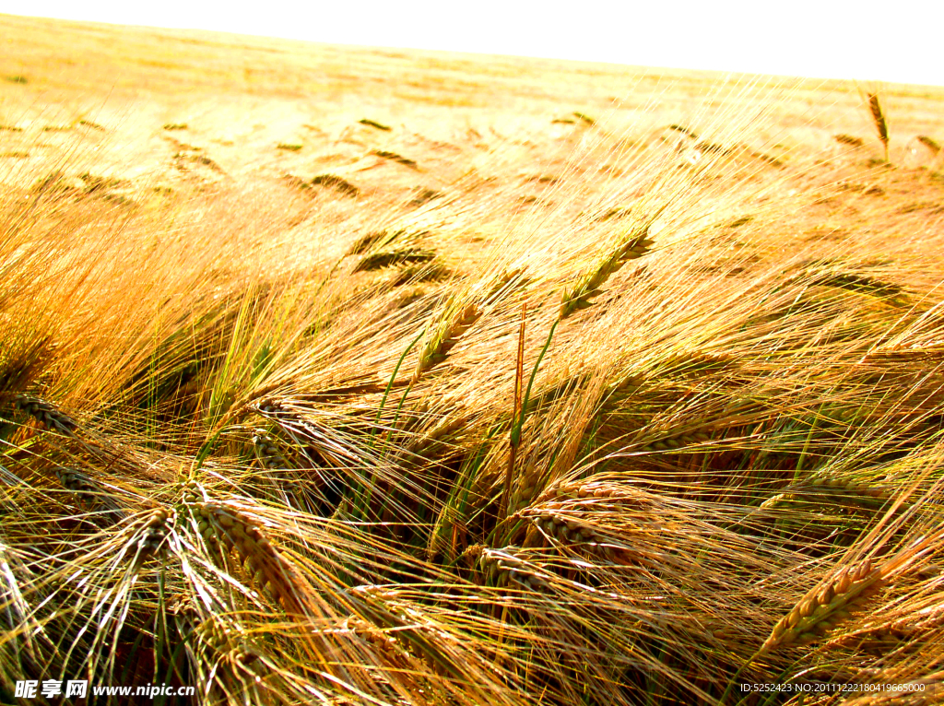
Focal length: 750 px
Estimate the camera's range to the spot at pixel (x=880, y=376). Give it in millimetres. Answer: approx. 619 mm
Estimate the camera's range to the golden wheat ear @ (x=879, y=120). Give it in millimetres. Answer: approx. 963 mm
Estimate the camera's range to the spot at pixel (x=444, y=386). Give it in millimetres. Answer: approx. 603 mm
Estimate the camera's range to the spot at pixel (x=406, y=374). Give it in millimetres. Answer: approx. 581 mm
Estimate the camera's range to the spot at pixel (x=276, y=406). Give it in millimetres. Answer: approx. 555 mm
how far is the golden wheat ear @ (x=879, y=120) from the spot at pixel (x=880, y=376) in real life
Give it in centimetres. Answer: approx. 50.4 cm
